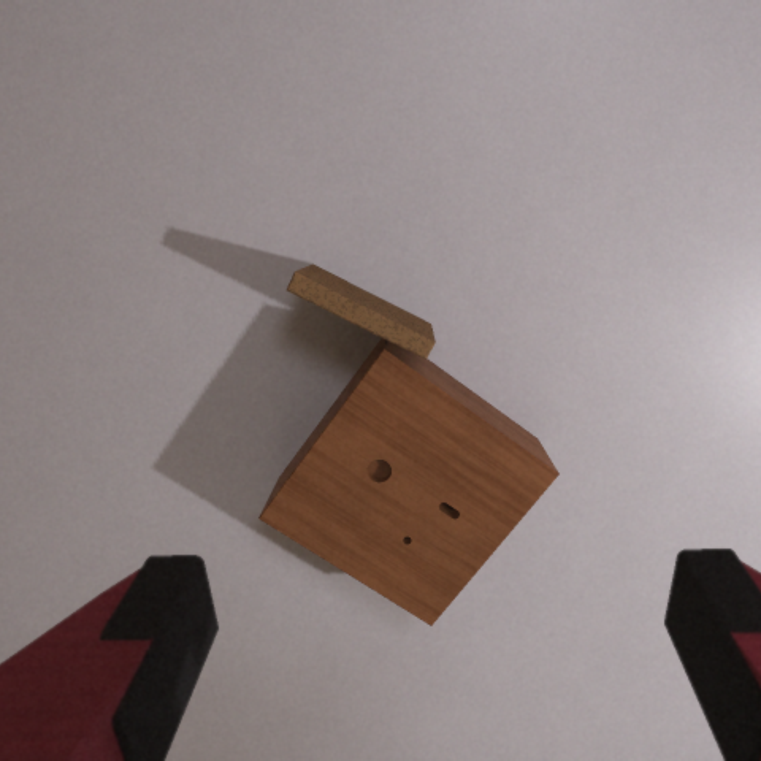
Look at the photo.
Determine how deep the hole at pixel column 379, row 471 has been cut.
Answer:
Approximately 0.5 centimeters
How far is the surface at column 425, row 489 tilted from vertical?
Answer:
Approximately 90°
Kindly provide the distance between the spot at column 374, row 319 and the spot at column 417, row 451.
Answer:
Approximately 6.2 centimeters
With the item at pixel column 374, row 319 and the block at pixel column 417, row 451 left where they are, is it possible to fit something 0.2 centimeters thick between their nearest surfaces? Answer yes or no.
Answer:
Yes
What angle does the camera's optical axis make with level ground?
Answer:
Approximately 75°
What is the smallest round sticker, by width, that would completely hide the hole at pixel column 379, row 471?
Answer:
Approximately 1.1 centimeters
